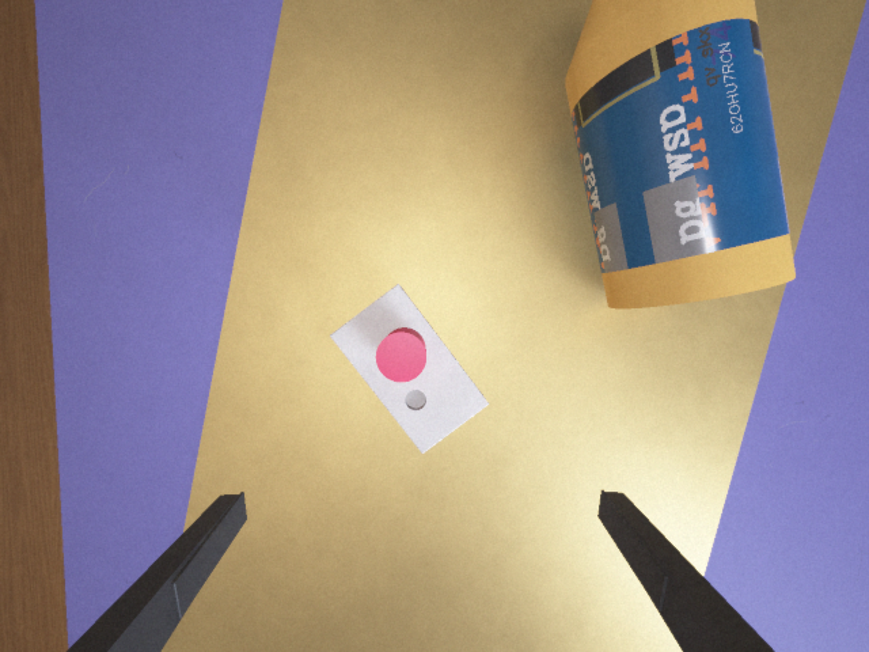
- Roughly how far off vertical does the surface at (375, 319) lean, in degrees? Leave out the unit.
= 90
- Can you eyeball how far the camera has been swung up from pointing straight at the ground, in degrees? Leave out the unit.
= 4
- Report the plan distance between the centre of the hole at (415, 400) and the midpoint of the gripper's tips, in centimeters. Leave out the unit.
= 1.4
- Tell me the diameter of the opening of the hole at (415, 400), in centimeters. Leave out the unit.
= 0.9
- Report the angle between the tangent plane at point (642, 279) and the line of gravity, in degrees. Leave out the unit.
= 27
